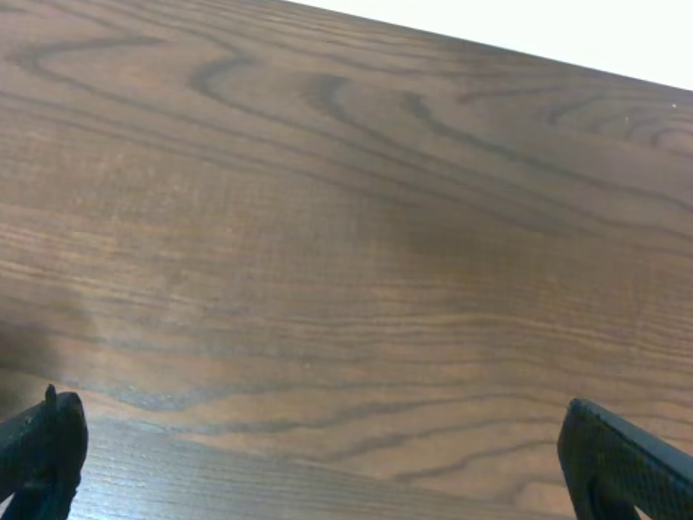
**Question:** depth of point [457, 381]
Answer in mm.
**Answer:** 334 mm

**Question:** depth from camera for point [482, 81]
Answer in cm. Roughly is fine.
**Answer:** 40 cm

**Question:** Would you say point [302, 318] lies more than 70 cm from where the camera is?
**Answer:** No

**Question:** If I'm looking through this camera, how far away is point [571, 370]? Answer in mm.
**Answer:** 347 mm

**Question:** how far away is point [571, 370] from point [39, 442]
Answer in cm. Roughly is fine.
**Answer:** 35 cm

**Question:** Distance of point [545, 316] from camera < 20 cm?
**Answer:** No

